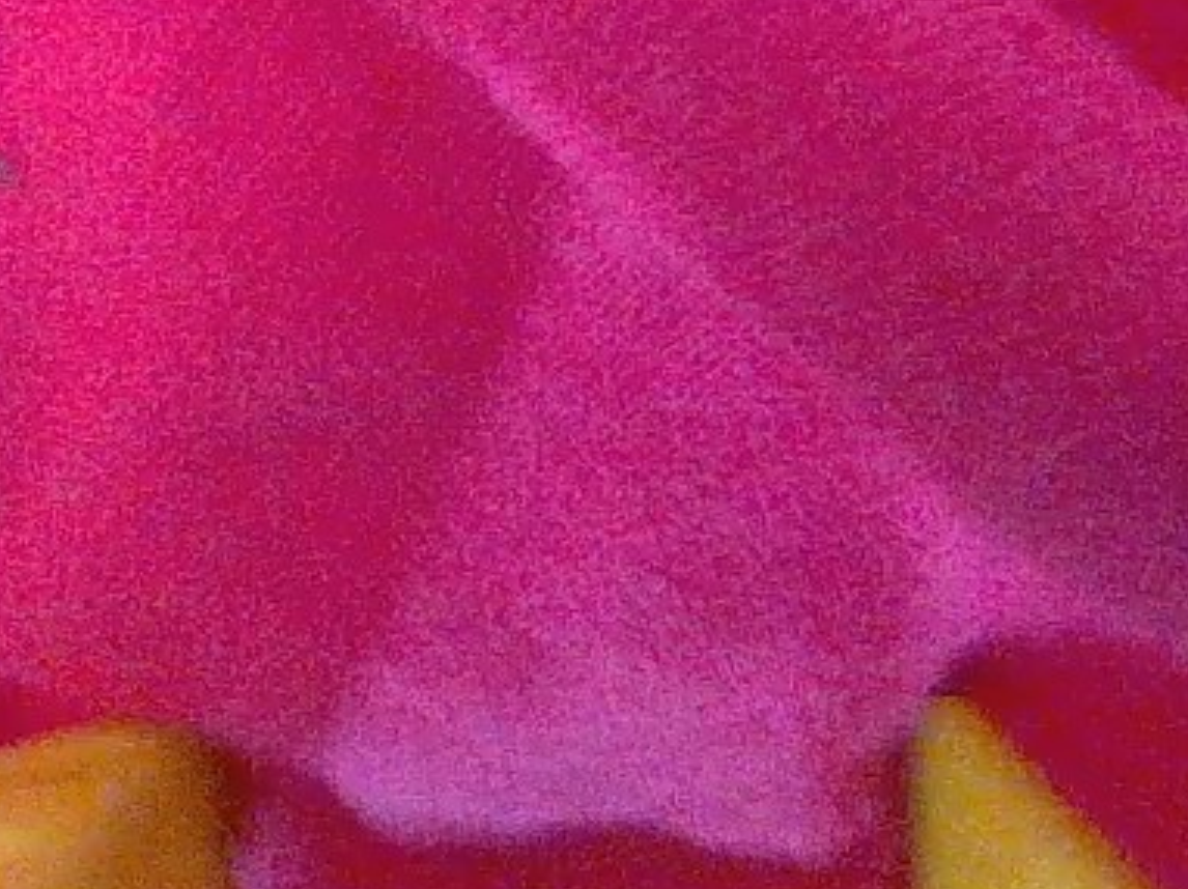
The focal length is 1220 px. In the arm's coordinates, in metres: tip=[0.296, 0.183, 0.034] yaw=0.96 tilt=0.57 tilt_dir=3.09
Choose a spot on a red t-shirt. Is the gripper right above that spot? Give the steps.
Red t-shirt: at (508, 194)
Spot straight below the gripper: (571, 757)
Error right in the image: about -0.001 m
Error up in the image: about 0.042 m
Image right, in the arm's axes = (cos(yaw), sin(yaw)) = (cos(0.96), sin(0.96)) = (0.574, 0.819)
Image up, in the arm's axes = (-sin(yaw), cos(yaw)) = (-0.819, 0.574)
Move = error right * image right + error up * image up = -0.001 * (0.574, 0.819) + 0.042 * (-0.819, 0.574) = (-0.035, 0.023) m
New position = tip + move = (0.296, 0.183) + (-0.035, 0.023) = (0.261, 0.206) m
Distance to move = sqrt((-0.035)^2 + 0.023^2) = 0.042 m
Lined up (within 0.02 m)? 0.042 >= 0.02, so no
